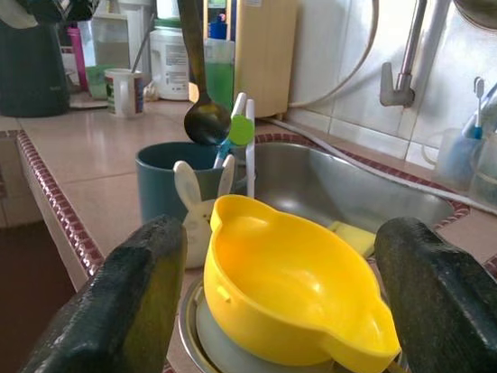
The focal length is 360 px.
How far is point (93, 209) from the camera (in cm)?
40.4
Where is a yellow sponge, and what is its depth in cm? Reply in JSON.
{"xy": [361, 239], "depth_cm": 64.4}
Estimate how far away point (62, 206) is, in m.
0.406
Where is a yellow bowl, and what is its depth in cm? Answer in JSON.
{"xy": [290, 293], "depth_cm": 25.8}
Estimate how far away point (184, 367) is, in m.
0.232
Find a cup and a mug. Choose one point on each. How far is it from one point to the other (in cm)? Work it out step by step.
Cup: pixel (124, 85), depth: about 74.9 cm
Mug: pixel (202, 184), depth: about 27.9 cm
Gap in the image plane: about 33.7 cm
Depth gap = 74.9 - 27.9 = 47.0 cm
Total distance = sqrt(gap in the image plane^2 + depth gap^2) = sqrt(33.7^2 + 47.0^2) = 57.8 cm
